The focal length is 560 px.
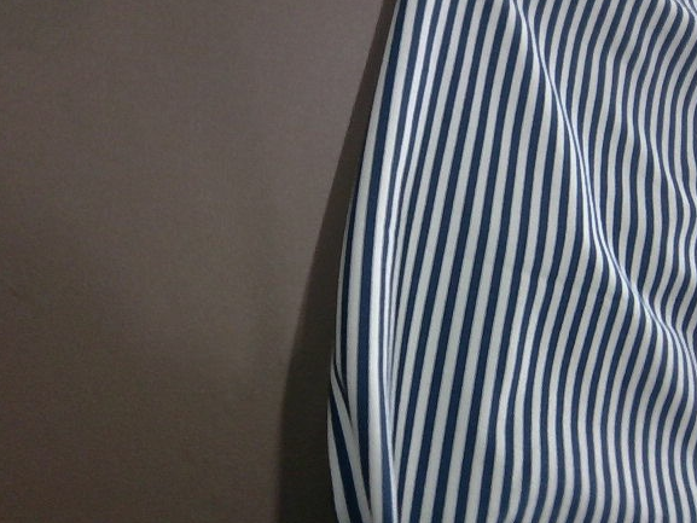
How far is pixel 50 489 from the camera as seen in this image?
0.140 metres

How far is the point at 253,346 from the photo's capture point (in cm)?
16.1

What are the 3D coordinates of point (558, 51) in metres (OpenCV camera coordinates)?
(0.079, -0.079, 0.212)

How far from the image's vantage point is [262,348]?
0.162 meters

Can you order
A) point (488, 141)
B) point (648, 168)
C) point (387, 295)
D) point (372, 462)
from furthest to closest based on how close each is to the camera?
point (648, 168) → point (488, 141) → point (387, 295) → point (372, 462)

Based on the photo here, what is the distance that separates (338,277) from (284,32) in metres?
0.079

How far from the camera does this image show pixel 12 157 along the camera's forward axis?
146 mm

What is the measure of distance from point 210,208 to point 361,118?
5.7cm

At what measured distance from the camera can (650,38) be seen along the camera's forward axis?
22.5 cm

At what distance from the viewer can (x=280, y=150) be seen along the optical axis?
17.0cm

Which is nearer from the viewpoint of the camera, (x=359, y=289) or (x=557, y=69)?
(x=359, y=289)

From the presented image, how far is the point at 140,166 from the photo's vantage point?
0.156m

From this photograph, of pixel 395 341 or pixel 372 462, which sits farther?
pixel 395 341

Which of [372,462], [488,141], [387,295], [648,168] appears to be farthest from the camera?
[648,168]

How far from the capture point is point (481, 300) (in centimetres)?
18.5

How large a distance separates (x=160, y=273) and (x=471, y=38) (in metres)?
0.132

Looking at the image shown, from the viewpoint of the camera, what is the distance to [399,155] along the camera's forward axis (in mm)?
180

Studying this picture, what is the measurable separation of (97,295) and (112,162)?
0.120 ft

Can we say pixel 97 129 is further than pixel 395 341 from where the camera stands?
No

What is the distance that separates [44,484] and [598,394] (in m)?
0.174

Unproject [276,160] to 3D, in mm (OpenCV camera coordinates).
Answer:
(-22, -31, 170)

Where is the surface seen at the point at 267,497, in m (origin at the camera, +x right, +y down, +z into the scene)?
(-0.023, 0.066, 0.157)

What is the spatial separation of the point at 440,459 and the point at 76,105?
147 millimetres
